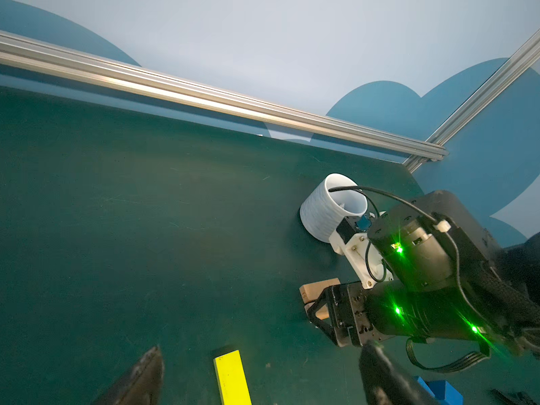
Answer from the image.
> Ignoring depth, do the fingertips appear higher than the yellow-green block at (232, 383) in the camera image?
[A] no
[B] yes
B
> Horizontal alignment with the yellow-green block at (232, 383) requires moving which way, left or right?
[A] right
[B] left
B
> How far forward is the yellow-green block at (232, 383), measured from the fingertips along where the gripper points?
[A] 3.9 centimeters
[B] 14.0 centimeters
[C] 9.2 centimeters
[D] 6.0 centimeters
C
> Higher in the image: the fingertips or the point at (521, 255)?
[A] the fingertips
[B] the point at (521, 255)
B
